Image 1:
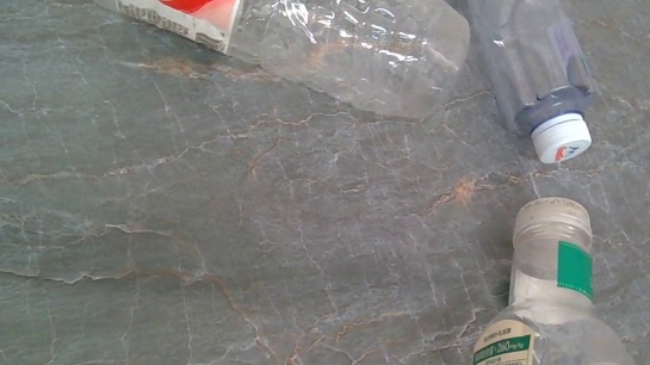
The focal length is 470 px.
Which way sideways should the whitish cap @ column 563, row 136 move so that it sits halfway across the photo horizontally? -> Left.
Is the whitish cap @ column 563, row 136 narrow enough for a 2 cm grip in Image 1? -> No.
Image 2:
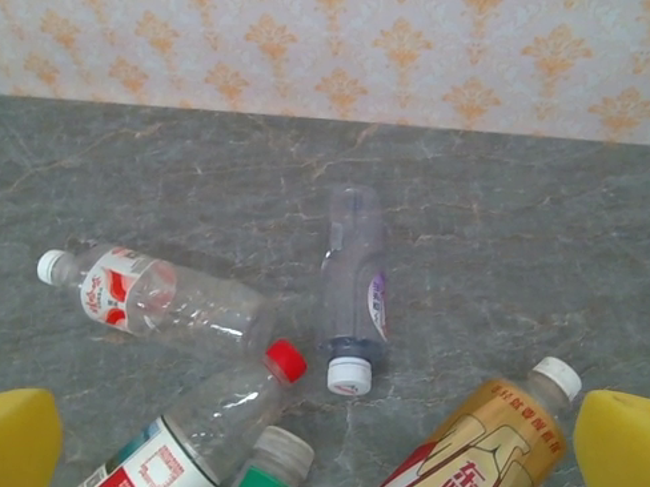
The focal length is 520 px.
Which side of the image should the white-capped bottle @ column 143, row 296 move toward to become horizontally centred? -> Right.
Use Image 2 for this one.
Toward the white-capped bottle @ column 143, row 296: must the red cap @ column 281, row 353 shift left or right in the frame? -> Left.
